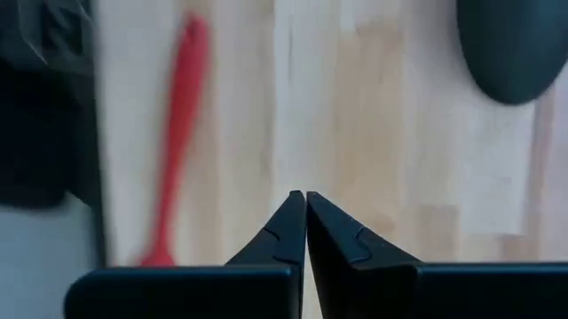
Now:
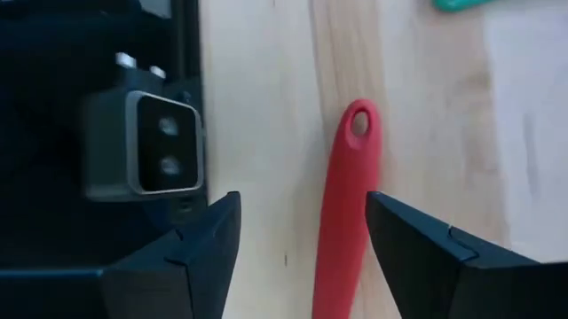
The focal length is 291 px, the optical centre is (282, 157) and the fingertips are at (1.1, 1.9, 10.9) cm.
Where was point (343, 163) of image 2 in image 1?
[186, 55]
